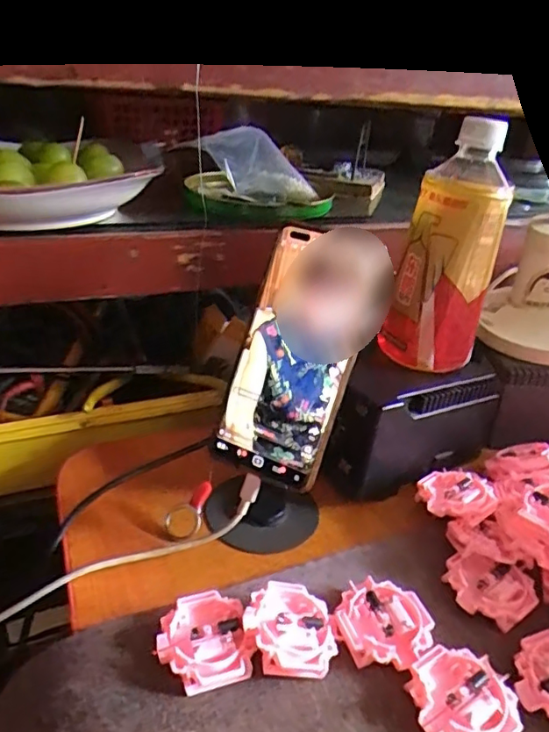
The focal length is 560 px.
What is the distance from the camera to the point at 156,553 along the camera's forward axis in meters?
0.365

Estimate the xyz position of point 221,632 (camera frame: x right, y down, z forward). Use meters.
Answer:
(-0.029, 0.145, 0.305)

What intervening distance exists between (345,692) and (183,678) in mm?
85

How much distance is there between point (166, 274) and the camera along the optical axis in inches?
17.24

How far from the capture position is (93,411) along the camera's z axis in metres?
0.485

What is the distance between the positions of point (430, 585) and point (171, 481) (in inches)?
7.68

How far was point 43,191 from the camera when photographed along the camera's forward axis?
1.123 ft

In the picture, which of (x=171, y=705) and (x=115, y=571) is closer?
(x=171, y=705)

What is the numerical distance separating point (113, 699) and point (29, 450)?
0.837ft

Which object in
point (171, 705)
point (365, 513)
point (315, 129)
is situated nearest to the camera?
point (171, 705)

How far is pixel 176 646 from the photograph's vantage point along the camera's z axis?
0.294 meters

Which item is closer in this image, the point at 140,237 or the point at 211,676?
the point at 211,676

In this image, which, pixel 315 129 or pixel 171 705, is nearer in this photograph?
pixel 171 705

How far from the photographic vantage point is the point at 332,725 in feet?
0.920

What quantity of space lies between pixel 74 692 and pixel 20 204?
0.277 metres

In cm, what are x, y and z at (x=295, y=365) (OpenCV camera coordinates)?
(1.4, 0.0, 36.5)

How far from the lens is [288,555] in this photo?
0.380 meters

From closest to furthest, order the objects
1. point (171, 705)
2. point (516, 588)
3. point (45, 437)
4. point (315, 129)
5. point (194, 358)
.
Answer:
point (171, 705) < point (516, 588) < point (45, 437) < point (194, 358) < point (315, 129)

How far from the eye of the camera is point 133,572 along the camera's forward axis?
0.355 meters

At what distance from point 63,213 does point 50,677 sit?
27.8 cm

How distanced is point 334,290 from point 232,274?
12.2 cm

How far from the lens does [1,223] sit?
14.35 inches

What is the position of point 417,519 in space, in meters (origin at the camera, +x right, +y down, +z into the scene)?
(0.106, 0.114, 0.418)
